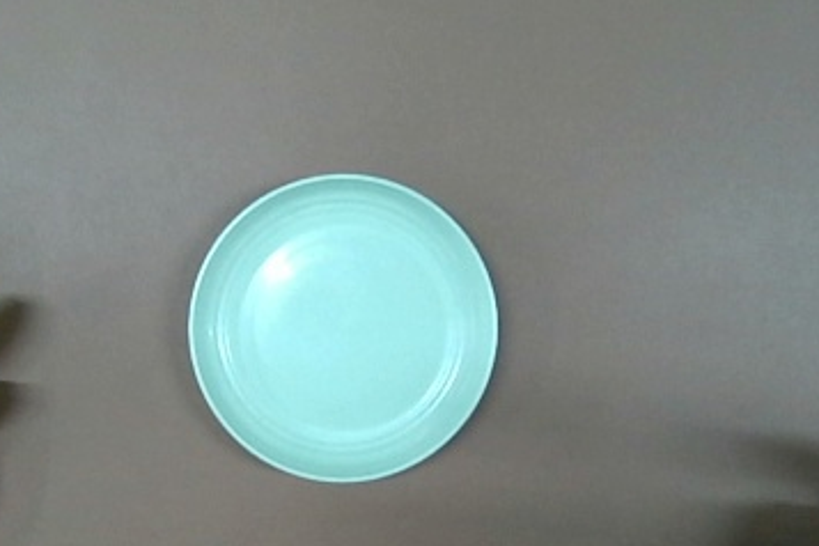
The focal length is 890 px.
**From the camera, how far is the mint-green plate at [345, 322]? Answer in a sentence.**
The estimated depth of the mint-green plate at [345, 322] from the camera is 59.2 cm.

**Measure the width of the mint-green plate at [345, 322] from the image. Answer in a sentence.**
Width-wise, the mint-green plate at [345, 322] comes in at 19.8 cm.

